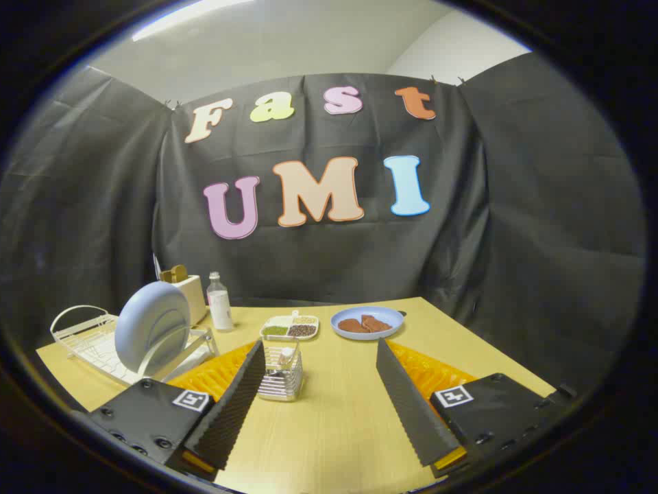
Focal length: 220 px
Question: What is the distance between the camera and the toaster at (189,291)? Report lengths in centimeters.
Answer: 60.7cm or so.

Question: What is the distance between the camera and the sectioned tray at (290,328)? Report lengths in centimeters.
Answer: 59.0cm or so.

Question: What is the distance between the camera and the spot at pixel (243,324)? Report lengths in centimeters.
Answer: 65.8cm or so.

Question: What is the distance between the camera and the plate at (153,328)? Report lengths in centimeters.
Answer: 23.0cm or so.

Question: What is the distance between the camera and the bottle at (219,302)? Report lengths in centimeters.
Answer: 56.9cm or so.

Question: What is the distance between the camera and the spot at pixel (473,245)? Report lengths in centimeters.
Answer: 83.9cm or so.

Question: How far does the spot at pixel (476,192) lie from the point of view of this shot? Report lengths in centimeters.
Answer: 82.8cm from the camera.

